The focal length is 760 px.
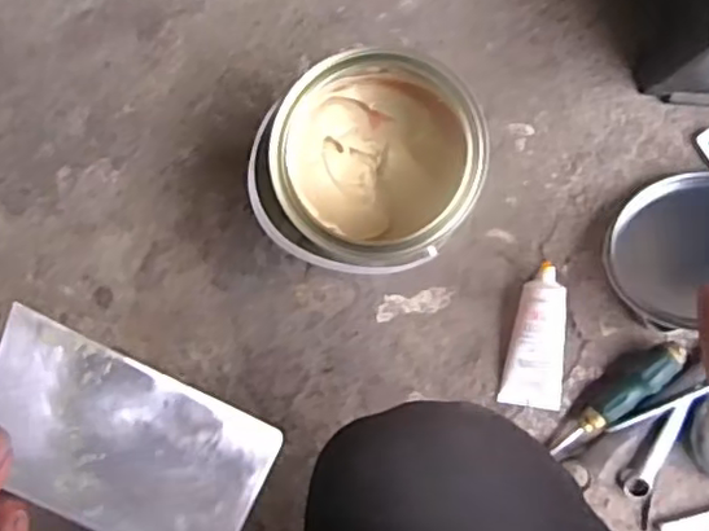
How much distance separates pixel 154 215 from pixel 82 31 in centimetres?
20.1

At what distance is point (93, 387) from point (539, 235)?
19.16 inches

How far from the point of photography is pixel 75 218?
75.2 centimetres

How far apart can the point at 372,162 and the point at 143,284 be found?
257mm

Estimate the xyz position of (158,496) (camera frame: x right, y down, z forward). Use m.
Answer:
(-0.090, 0.107, 0.337)

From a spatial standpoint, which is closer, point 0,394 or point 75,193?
point 0,394

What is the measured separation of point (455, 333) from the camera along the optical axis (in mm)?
726

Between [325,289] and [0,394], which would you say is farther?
[325,289]

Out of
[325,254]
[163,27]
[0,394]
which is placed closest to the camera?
[0,394]

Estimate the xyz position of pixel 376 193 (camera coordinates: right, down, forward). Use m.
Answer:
(0.016, -0.060, 0.664)

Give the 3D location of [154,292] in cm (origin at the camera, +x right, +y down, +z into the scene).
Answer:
(-19.8, 2.7, 73.6)

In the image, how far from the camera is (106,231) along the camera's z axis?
745 mm

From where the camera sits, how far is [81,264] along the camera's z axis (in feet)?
2.439

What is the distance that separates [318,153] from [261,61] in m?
0.152

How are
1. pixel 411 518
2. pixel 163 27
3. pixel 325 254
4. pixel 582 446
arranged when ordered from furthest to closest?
pixel 163 27
pixel 582 446
pixel 325 254
pixel 411 518

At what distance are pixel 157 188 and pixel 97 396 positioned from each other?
44.0 centimetres

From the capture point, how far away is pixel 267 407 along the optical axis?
0.720 m

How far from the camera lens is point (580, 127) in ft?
2.382

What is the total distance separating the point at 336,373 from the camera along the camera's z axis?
0.729 metres

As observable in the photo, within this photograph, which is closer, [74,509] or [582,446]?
[74,509]

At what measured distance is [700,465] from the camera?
69.6 centimetres

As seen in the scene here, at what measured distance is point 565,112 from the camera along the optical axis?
725 mm

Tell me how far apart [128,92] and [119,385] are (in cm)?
49.2
